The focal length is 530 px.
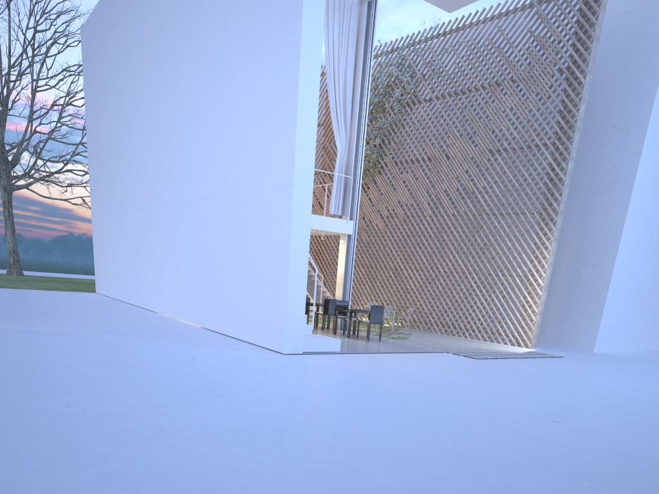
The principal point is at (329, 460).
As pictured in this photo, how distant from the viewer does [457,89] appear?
24.0 feet

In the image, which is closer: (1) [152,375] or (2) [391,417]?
(2) [391,417]

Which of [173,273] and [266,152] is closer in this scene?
[266,152]

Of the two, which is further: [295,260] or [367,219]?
[367,219]

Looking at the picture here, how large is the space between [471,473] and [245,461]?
90cm

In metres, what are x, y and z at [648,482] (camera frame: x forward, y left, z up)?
(2.21, -1.33, -0.09)

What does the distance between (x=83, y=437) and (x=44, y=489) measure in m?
0.55

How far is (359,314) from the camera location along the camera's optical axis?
9.50 m

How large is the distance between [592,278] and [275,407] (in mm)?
6311

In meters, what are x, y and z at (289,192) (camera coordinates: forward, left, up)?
(4.37, 0.33, 2.21)

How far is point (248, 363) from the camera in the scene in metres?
4.17

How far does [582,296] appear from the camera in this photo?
745cm

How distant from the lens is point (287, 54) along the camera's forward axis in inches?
164

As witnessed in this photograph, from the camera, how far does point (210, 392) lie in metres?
3.12

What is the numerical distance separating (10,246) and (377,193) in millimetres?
11158

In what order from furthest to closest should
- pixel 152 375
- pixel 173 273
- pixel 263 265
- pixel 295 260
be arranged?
pixel 173 273 → pixel 263 265 → pixel 295 260 → pixel 152 375

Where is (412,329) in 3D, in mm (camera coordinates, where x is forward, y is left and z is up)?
(8385, -1310, 2062)

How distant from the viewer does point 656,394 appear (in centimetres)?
437

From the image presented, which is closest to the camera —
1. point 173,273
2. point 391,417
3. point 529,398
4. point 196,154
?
point 391,417

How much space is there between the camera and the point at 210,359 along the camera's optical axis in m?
4.19

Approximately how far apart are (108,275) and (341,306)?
17.1 feet

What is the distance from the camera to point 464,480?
2.05m

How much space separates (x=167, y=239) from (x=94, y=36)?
4.56 m
